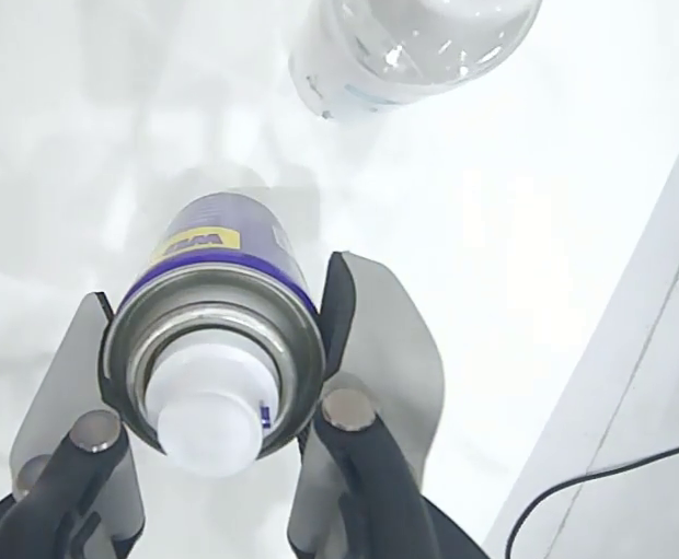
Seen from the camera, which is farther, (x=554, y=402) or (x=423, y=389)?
(x=554, y=402)

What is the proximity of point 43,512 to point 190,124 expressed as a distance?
143 millimetres

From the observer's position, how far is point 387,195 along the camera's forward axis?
0.198 metres

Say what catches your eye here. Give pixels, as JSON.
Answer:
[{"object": "purple-labelled metal spray can", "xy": [220, 241]}, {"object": "clear white-capped bottle", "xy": [429, 16]}]

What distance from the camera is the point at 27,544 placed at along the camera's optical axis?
6.6 centimetres

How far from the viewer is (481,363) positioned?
219 millimetres

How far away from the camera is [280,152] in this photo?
0.189m

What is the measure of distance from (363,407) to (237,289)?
3.0 centimetres

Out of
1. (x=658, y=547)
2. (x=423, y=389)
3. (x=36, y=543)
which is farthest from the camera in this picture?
(x=658, y=547)

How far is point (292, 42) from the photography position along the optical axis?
0.590ft

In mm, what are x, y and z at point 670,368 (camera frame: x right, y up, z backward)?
(503, -139, -904)

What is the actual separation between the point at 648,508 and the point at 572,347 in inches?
36.37

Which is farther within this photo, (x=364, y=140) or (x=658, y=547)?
(x=658, y=547)

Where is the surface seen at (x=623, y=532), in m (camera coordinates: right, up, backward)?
(0.469, -0.425, -0.972)

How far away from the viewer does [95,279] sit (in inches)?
7.61

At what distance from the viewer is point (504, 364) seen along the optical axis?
0.220 metres

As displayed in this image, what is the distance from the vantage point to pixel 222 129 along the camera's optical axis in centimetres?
18.5

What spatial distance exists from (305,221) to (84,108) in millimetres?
90
